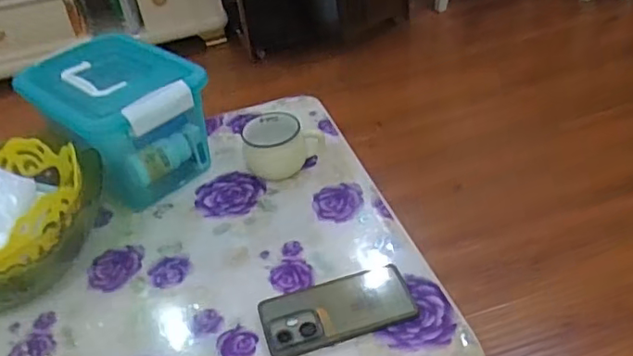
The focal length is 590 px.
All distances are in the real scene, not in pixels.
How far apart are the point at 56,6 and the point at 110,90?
1.631 meters

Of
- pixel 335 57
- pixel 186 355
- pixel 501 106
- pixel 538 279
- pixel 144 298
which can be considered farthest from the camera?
pixel 335 57

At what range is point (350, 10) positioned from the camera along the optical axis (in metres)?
2.041

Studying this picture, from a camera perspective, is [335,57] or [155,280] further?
[335,57]

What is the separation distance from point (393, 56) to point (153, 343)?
177.6cm

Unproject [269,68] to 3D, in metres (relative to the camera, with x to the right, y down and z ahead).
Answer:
(-0.180, -0.416, 2.230)

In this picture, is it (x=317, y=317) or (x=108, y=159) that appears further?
(x=108, y=159)

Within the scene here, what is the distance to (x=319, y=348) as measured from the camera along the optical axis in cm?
59.3

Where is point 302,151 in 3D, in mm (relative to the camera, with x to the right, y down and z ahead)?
(-20, -38, 839)

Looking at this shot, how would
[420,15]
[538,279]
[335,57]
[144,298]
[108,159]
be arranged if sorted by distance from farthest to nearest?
[420,15]
[335,57]
[538,279]
[108,159]
[144,298]

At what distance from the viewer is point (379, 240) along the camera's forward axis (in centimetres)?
71.0

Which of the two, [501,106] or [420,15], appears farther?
[420,15]

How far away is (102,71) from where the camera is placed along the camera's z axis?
808 millimetres

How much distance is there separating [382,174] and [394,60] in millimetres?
666

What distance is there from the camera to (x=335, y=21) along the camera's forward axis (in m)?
2.065

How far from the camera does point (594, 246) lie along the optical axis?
132.6 centimetres

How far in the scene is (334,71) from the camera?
2111 mm

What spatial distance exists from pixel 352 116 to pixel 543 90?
0.607 m

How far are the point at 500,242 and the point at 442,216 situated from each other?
0.180 metres

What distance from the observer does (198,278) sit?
2.274 ft

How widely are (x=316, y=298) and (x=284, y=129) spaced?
27.9cm

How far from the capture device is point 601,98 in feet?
5.510

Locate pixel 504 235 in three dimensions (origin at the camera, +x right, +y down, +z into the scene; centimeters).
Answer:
(46.1, 14.2, 144.4)
